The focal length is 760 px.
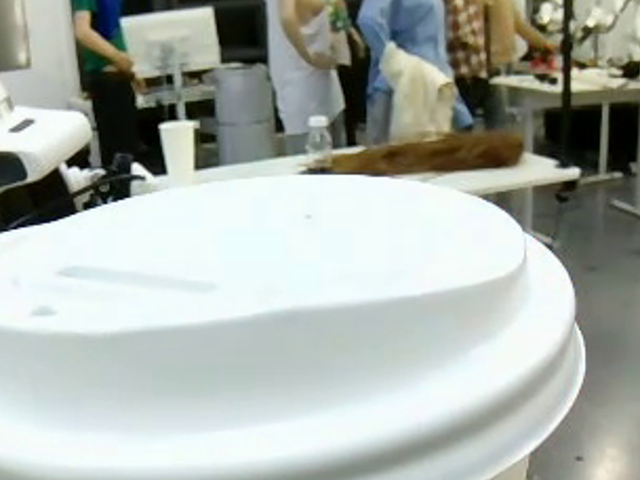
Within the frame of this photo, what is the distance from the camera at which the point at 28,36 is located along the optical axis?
5794mm

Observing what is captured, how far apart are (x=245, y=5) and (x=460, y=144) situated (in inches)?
194.17

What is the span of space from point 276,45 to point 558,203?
2428mm

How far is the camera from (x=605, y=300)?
11.270 feet

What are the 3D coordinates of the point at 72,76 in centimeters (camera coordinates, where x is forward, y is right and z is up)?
(603.8, -200.4, 137.9)

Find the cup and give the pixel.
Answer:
(241,426)

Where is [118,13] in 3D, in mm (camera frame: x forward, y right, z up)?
(4166, -1112, 1311)

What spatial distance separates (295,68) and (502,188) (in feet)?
5.218

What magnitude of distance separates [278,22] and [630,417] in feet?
6.719

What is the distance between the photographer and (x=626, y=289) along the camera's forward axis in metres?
3.557

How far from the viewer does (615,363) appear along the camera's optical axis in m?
2.872

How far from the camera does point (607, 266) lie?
386.0 centimetres

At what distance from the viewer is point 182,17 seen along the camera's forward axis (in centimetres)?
488.9

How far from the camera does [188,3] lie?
6330 mm

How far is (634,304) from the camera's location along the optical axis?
3.390m
